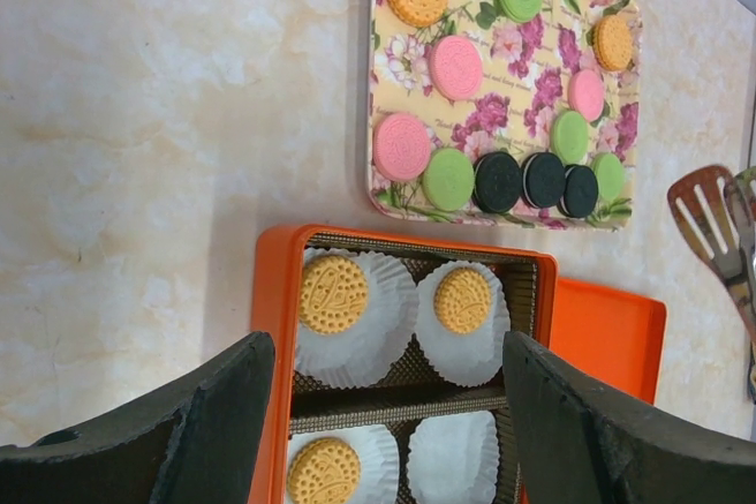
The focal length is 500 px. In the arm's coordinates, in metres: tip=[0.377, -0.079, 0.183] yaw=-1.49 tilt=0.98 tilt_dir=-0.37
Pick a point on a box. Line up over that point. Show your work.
Box: at (274, 290)
Going straight down, the gripper lands at: (228, 303)
Gap right in the image ≈ 0.014 m
Gap up in the image ≈ 0.009 m
Image right, in the arm's axes = (cos(yaw), sin(yaw)) = (cos(-1.49), sin(-1.49)) = (0.081, -0.997)
Image up, in the arm's axes = (-sin(yaw), cos(yaw)) = (0.997, 0.081)
Move = gap right · image right + gap up · image up = 0.014 · (0.081, -0.997) + 0.009 · (0.997, 0.081) = (0.010, -0.013) m
Target = tip + move = (0.377, -0.079) + (0.010, -0.013) = (0.387, -0.092) m
Length of the move = √(0.010² + (-0.013)²) = 0.016 m
Already lined up (within 0.02 m)? 0.016 < 0.02, so yes
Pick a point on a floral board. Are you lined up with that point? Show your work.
Floral board: at (494, 115)
Going straight down, the gripper lands at: (228, 303)
Gap right in the image ≈ 0.200 m
Gap up in the image ≈ 0.137 m
Image right, in the arm's axes = (cos(yaw), sin(yaw)) = (cos(-1.49), sin(-1.49)) = (0.081, -0.997)
Image up, in the arm's axes = (-sin(yaw), cos(yaw)) = (0.997, 0.081)
Move = gap right · image right + gap up · image up = 0.200 · (0.081, -0.997) + 0.137 · (0.997, 0.081) = (0.153, -0.188) m
Target = tip + move = (0.377, -0.079) + (0.153, -0.188) = (0.530, -0.267) m
Length of the move = √(0.153² + (-0.188)²) = 0.242 m
Lined up (within 0.02 m)? 0.242 ≥ 0.02, so no
